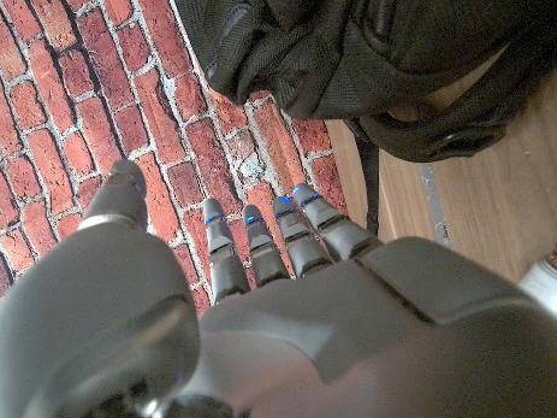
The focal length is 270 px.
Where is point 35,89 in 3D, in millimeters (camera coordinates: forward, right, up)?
(504, -520, 236)

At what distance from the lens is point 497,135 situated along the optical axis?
174mm

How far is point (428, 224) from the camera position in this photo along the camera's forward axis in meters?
0.299

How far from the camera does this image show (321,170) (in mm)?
548

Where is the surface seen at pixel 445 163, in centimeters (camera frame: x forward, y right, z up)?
(25.4, 13.8, 3.5)

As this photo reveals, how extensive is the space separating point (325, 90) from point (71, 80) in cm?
61.1

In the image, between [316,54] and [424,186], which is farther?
[424,186]

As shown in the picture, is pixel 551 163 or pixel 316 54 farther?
pixel 551 163

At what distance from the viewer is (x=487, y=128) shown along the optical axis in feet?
0.542

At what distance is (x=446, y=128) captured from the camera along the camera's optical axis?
16.9 centimetres

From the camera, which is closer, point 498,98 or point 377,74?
point 377,74

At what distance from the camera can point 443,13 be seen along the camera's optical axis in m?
0.080

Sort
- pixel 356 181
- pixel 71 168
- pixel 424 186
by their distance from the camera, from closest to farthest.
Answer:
pixel 424 186, pixel 356 181, pixel 71 168

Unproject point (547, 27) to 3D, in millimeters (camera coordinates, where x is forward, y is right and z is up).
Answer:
(126, 104, 65)

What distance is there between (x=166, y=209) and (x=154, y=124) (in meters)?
0.162

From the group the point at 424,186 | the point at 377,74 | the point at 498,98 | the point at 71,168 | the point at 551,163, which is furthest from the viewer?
the point at 71,168

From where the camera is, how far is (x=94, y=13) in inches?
19.69

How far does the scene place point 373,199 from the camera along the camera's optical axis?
0.410m

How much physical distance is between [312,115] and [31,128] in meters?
0.649

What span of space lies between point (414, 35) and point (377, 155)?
11.44 inches

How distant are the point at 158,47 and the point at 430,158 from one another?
0.532 metres

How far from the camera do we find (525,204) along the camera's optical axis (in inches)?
7.64

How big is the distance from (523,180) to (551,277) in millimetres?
61
